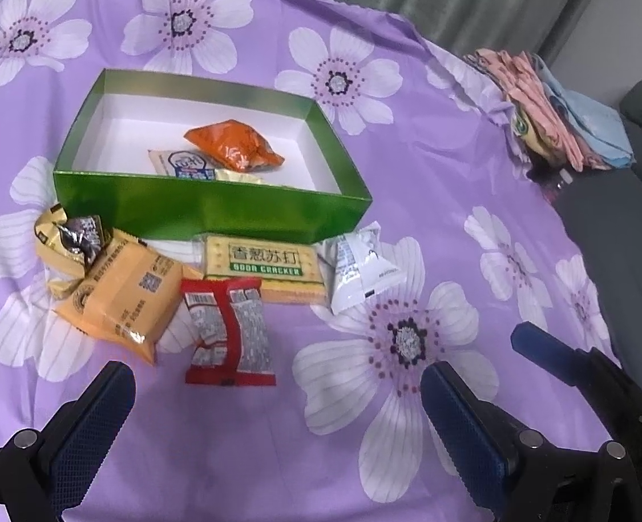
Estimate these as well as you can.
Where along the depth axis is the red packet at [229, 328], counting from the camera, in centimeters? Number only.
22.6
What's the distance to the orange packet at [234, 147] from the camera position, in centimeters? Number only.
32.9
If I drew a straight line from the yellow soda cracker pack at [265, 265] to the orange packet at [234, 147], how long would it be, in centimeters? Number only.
13.1
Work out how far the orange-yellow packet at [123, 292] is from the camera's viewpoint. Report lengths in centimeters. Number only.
20.6
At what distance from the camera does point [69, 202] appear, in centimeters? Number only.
21.1
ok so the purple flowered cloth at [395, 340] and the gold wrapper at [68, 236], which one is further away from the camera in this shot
purple flowered cloth
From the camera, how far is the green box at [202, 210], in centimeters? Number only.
26.4
